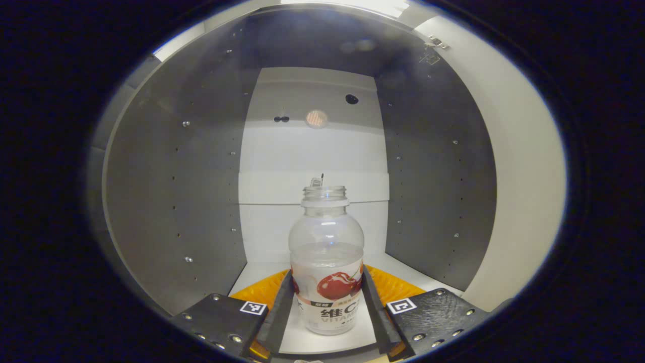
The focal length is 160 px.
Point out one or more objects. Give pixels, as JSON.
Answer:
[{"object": "cabinet", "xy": [176, 201]}]

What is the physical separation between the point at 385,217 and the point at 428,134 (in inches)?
10.01

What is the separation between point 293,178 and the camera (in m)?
0.34

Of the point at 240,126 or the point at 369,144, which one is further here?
the point at 369,144

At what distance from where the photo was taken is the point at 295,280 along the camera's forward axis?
108 mm

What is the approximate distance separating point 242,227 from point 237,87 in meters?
0.34

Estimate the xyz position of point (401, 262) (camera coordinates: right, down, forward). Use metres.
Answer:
(0.194, 0.218, 0.312)

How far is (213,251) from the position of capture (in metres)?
0.17

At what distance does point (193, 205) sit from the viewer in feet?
0.48

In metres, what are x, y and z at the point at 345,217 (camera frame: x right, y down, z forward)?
(0.018, 0.028, 0.115)

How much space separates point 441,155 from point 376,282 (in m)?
0.24

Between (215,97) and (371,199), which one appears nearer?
(215,97)

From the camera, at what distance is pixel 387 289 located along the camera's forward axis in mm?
85

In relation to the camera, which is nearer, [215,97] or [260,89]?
[215,97]

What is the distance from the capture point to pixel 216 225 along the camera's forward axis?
0.20 m

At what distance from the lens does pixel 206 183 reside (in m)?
0.18

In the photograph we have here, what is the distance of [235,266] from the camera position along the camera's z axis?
0.786 ft

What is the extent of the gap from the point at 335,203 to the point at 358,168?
0.935 ft
